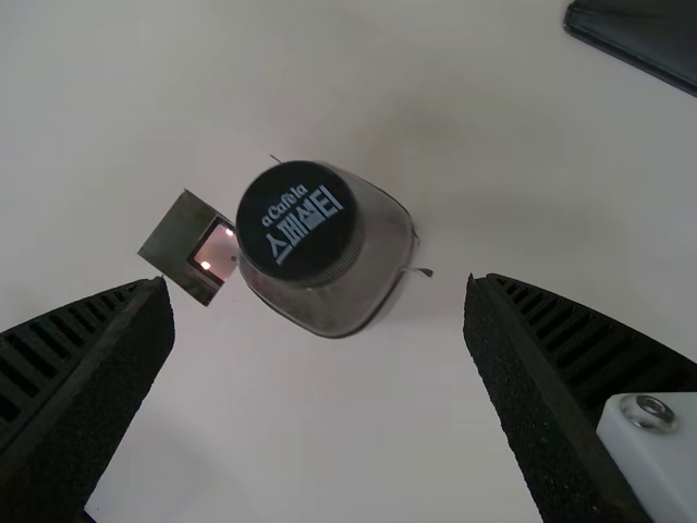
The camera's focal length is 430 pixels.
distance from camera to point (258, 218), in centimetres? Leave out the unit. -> 13.2
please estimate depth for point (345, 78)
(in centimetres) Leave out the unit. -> 31.5
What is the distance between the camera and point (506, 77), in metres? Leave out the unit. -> 0.299
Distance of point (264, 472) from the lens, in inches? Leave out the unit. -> 11.0
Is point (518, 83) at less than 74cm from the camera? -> Yes
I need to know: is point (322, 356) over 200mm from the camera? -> Yes
